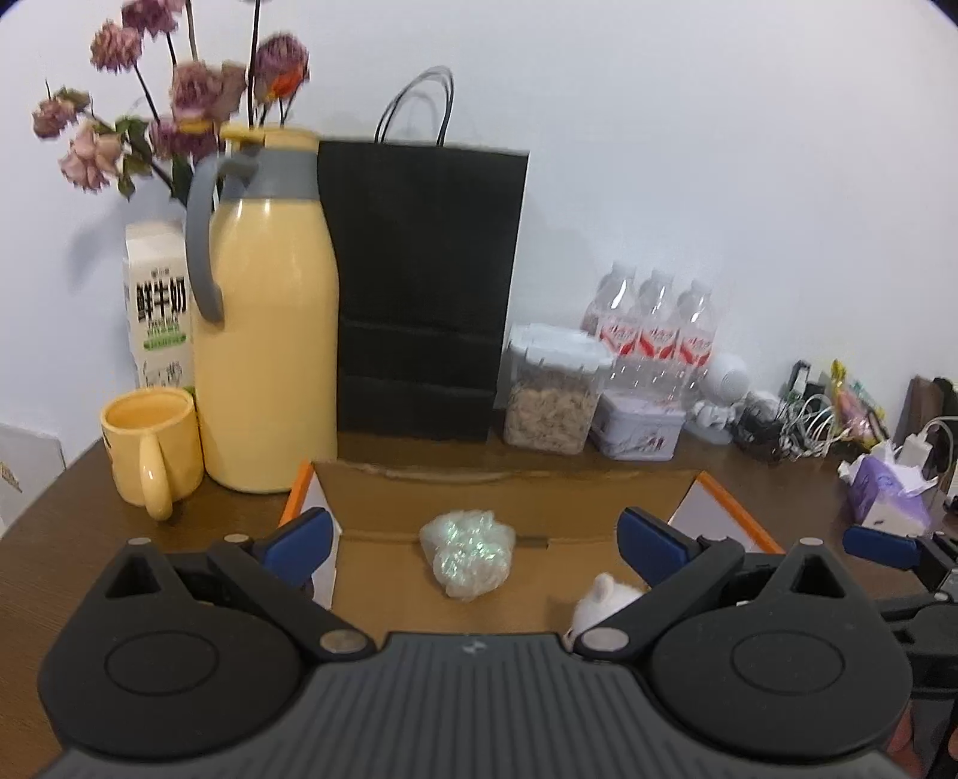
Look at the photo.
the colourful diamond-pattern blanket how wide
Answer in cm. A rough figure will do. Colourful diamond-pattern blanket not found.
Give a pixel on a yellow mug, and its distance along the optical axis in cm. (152, 446), 28 cm
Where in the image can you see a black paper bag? (425, 287)
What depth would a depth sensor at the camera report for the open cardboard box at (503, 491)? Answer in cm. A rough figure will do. 33
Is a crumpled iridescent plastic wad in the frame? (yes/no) Yes.
